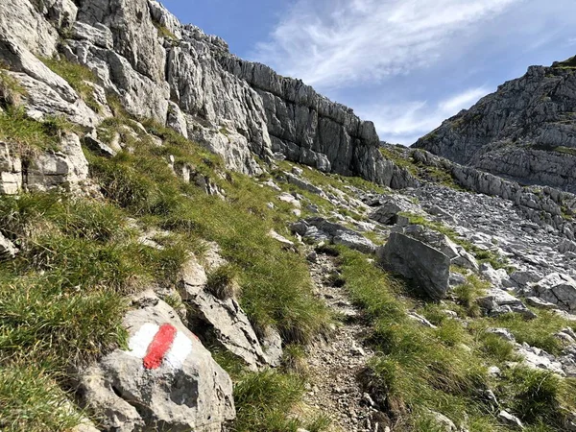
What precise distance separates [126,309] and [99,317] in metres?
0.42

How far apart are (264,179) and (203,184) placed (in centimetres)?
1372

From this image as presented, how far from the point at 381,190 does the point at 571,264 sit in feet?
98.9

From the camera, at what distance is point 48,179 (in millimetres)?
6242

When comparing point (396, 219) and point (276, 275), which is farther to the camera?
point (396, 219)

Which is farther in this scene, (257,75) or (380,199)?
(257,75)

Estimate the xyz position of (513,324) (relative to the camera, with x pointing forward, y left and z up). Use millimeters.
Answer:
(10469, -7620, -3656)

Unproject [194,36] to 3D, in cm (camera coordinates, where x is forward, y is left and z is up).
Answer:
(5066, 1533, 2932)

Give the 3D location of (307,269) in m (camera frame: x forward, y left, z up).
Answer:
(11.35, -0.72, -1.96)

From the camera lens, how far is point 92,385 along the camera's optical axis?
341cm

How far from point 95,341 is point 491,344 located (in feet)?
31.6

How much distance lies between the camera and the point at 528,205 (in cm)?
5062

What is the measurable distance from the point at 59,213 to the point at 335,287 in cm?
825

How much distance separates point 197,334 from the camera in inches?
221

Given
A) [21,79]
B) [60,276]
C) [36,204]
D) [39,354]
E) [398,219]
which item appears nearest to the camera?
[39,354]

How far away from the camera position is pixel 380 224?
24094 millimetres

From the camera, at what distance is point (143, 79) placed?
66.8ft

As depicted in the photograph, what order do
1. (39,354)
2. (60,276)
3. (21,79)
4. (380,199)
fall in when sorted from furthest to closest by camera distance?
(380,199) > (21,79) > (60,276) > (39,354)

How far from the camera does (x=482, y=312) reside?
11.5m

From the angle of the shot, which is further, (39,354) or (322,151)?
(322,151)

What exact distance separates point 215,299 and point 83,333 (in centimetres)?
286

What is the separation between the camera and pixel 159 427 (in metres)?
3.58

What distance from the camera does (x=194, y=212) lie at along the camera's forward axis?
9.35 m
